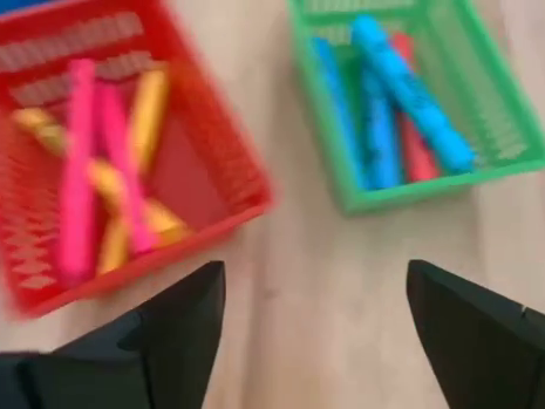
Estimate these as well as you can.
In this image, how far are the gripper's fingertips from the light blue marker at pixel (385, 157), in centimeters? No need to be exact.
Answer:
I'd put it at 14 cm.
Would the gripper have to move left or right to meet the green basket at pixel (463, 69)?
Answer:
Right!
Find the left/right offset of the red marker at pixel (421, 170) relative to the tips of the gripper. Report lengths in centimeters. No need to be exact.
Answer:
7 cm to the right, roughly.
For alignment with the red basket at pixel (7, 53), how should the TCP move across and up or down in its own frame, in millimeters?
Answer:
To center the red basket at pixel (7, 53) on the tool axis, the gripper moves 158 mm to the left and 68 mm up.
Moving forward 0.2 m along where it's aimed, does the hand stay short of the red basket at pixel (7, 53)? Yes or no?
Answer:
No.
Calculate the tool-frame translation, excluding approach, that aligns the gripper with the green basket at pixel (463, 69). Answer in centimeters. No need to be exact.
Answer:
Go 10 cm to the right and 6 cm up.
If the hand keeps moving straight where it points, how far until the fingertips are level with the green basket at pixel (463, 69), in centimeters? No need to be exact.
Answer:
That'd be 15 cm.
